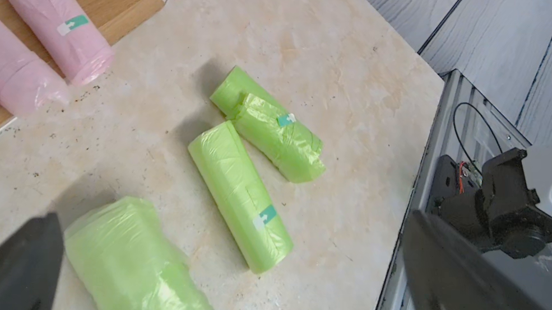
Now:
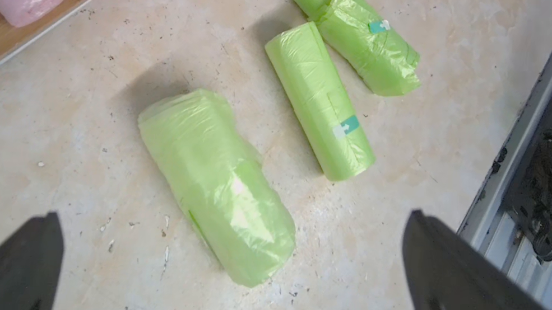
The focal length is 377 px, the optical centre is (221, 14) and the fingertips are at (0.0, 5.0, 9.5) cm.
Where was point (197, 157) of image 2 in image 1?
[123, 267]
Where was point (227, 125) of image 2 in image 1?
[153, 230]
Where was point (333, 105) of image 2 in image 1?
[251, 197]
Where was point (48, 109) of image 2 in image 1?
out of view
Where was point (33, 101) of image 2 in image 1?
out of view
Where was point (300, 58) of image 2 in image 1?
[219, 155]
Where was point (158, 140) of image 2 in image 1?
[84, 255]
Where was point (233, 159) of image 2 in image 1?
[159, 263]
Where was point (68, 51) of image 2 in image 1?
out of view
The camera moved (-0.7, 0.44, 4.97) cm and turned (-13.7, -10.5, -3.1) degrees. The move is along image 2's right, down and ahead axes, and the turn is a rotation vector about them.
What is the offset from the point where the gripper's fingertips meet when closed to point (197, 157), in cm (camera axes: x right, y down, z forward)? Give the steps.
Same point in image 1: (123, 267)
Lens distortion: small, but non-square pixels can throw off triangulation
Depth ≈ 25.9 cm
Right of the camera ≈ -1.7 cm
Down from the camera ≈ 9.2 cm
Offset = (right, down, depth) − fingertips = (-1.7, 9.2, 25.9) − (0.0, 5.0, 9.5) = (-1.7, 4.2, 16.4) cm
Between the fingers? no
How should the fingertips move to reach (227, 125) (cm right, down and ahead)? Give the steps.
Same point in image 1: (153, 230)
Lens distortion: small, but non-square pixels can throw off triangulation
Depth ≈ 27.6 cm
Right of the camera ≈ 0.4 cm
Down from the camera ≈ 7.6 cm
Offset = (right, down, depth) − fingertips = (0.4, 7.6, 27.6) − (0.0, 5.0, 9.5) = (0.4, 2.6, 18.1) cm
Between the fingers? no
